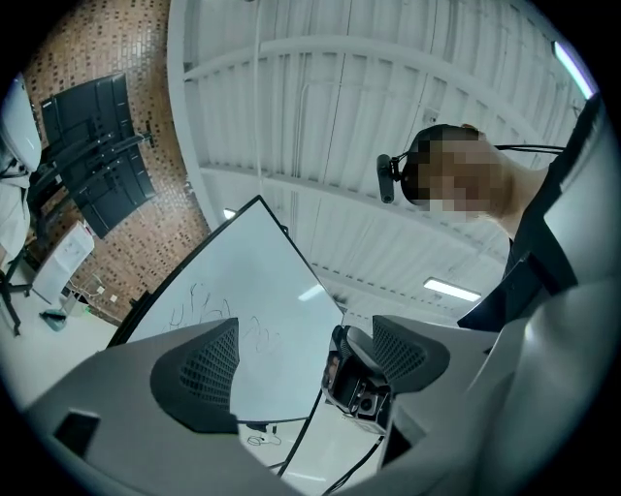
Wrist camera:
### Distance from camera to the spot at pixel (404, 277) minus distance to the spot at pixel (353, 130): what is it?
1.15 m

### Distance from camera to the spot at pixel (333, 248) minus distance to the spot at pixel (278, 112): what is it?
1.23 m

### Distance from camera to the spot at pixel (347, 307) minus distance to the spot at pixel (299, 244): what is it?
1.04 m

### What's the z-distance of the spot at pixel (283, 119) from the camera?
1.33 m

